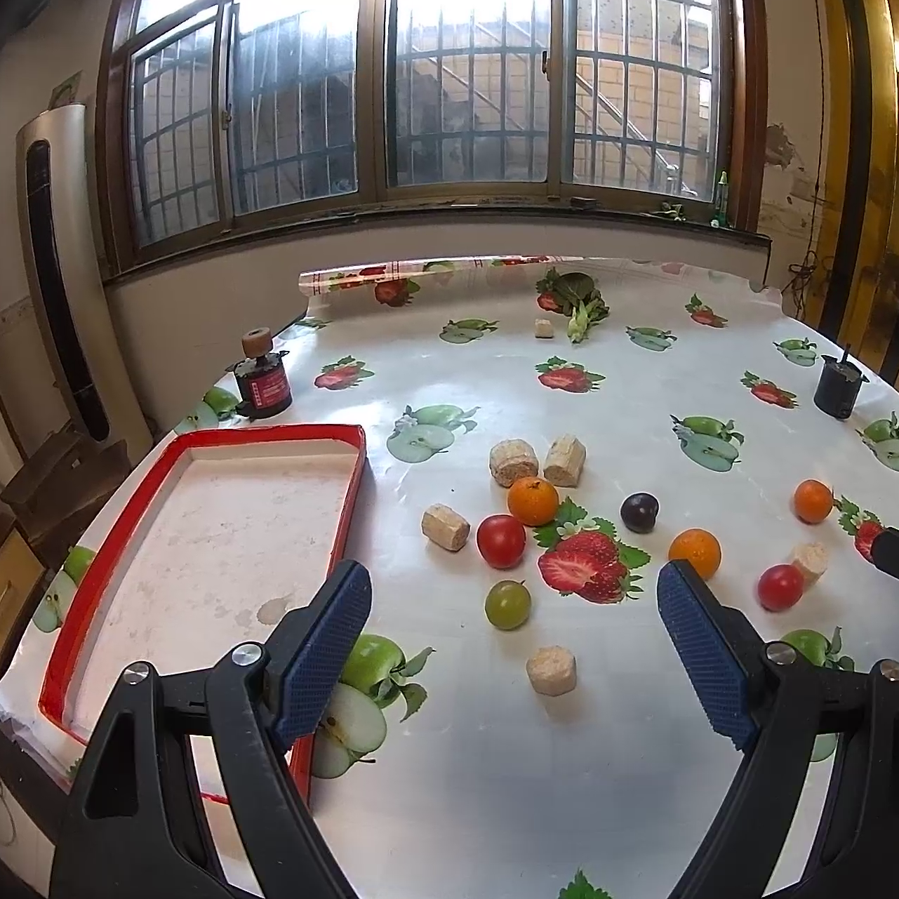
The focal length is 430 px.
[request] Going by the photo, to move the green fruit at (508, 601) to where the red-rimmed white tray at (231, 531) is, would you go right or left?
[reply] left
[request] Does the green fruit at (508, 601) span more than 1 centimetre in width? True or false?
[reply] true
